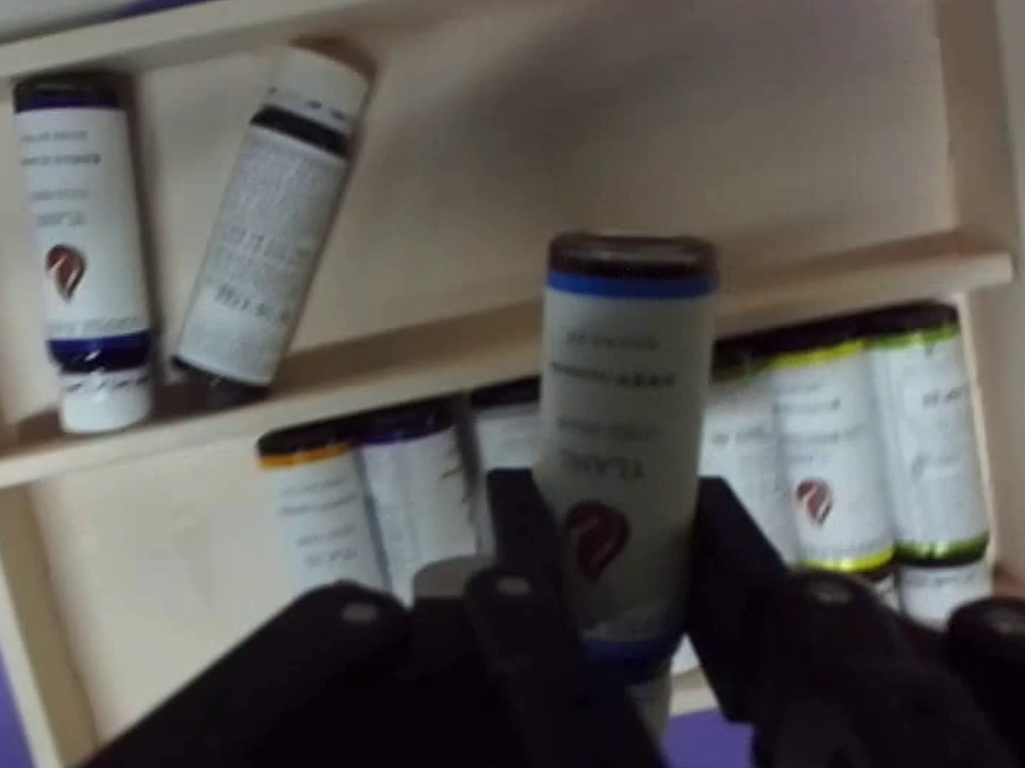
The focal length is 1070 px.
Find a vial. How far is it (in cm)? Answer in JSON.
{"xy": [625, 392], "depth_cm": 14.8}
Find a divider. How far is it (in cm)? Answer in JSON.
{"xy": [386, 375], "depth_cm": 24.7}
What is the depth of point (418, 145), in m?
0.255
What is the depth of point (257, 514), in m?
0.270
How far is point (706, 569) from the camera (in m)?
0.156
